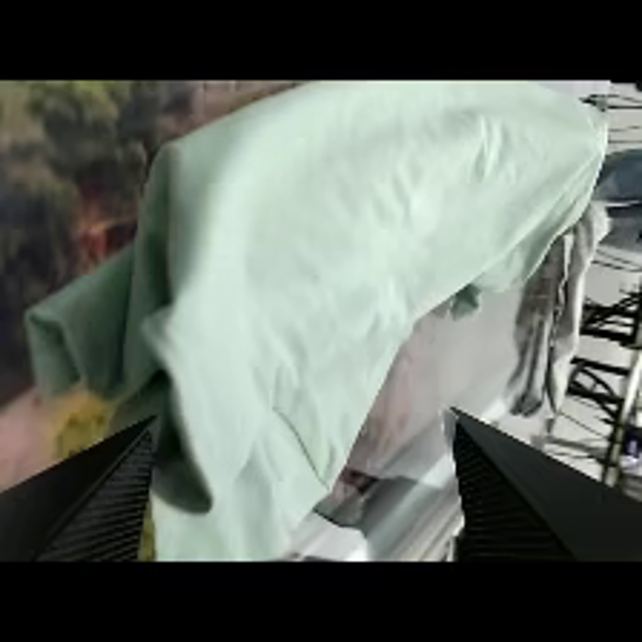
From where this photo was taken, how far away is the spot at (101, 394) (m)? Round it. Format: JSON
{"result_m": 0.27}
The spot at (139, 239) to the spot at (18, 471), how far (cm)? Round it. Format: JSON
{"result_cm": 10}
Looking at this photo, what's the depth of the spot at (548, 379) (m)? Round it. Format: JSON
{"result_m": 1.02}
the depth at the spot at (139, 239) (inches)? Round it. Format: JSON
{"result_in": 11}
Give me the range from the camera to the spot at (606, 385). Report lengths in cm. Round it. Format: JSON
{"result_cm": 278}
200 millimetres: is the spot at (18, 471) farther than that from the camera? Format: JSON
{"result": true}
